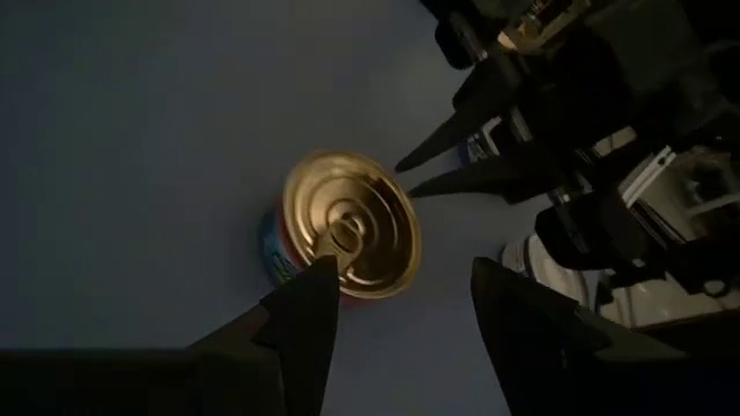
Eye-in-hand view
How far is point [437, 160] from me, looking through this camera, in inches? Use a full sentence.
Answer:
From where the picture was taken, point [437, 160] is about 13.7 in away.
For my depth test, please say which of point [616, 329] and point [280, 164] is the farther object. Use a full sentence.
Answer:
Between point [280, 164] and point [616, 329], the one that lies farther from the camera is point [280, 164].
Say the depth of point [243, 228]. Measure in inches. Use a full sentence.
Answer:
In camera coordinates, point [243, 228] has a depth of 8.3 in.
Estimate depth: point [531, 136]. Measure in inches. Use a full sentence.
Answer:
Point [531, 136] has a depth from the camera of 8.4 in.
